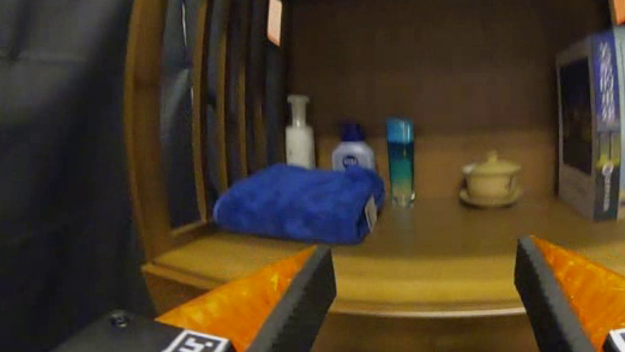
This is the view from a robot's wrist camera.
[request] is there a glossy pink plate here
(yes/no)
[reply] No.
[request] From the camera, how far is the spot at pixel (x=440, y=16)? I need it in inches. Just the number.
[reply] 22.1
[request] What distance separates the white pump bottle from the camera? I need it in inches. Just the number. Answer 'not visible' if you can't see it.
[reply] 25.8
[request] At which pixel can you see the folded blue towel, and how far away, in inches? Answer 'not visible' if you can't see it.
[reply] (x=300, y=203), 18.7 inches
[request] At which pixel can you see the saucer, and how far away, in inches? Answer 'not visible' if you can't see it.
[reply] (x=491, y=203), 20.1 inches
[request] Locate the slim teal bottle and estimate the distance from the camera (inches). Answer 'not visible' if you can't see it.
[reply] (x=400, y=160), 24.2 inches
